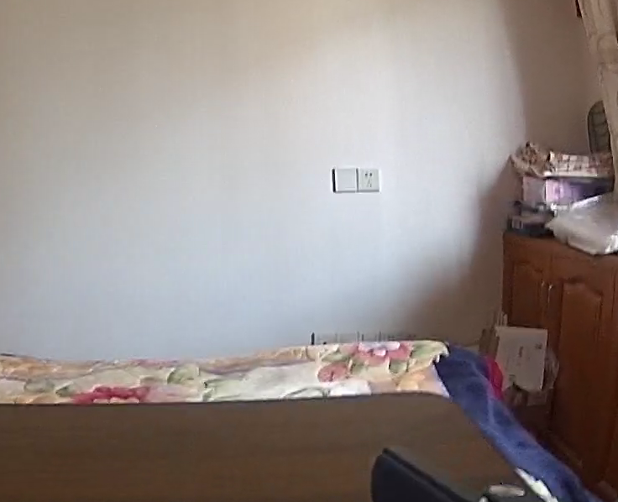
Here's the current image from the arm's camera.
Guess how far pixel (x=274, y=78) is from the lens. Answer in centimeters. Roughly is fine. 215
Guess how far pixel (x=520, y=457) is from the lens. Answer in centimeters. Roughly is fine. 101
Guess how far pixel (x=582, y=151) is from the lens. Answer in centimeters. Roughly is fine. 231
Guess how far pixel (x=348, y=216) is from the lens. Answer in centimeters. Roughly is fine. 224
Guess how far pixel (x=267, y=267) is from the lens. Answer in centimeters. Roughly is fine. 223
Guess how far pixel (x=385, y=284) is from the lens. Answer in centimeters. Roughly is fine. 228
